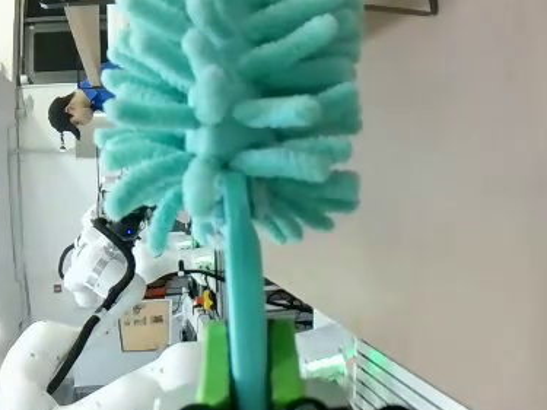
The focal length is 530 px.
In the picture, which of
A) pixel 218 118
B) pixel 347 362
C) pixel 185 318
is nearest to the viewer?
pixel 218 118

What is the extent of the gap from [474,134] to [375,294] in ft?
0.89

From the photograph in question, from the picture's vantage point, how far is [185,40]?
0.12 meters

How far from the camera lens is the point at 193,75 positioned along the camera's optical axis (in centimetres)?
12.4

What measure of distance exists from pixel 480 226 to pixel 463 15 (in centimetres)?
18.6

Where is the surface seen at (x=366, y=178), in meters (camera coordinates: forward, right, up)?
(0.646, 0.116, 0.032)

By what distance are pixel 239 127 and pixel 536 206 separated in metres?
0.32

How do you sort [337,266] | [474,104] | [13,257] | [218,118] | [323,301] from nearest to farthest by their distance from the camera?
[218,118] → [474,104] → [337,266] → [323,301] → [13,257]

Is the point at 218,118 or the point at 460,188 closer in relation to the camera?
the point at 218,118

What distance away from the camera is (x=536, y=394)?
36.1 centimetres

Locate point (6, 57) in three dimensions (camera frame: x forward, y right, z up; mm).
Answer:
(5279, -3005, 1697)

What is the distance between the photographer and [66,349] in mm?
1061

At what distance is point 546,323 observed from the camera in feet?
1.17

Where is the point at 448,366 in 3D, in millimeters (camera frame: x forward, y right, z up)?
(482, 174, -157)

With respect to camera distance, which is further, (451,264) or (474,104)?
(451,264)

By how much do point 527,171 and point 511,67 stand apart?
0.08 meters

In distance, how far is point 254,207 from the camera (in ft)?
0.43

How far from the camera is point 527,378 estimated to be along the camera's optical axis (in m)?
0.37

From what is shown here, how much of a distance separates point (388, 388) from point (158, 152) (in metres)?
0.87

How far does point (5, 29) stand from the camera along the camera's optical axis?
5238mm

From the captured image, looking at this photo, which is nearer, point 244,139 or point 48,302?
point 244,139

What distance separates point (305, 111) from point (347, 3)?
0.03 metres

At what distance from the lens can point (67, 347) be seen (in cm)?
106.2
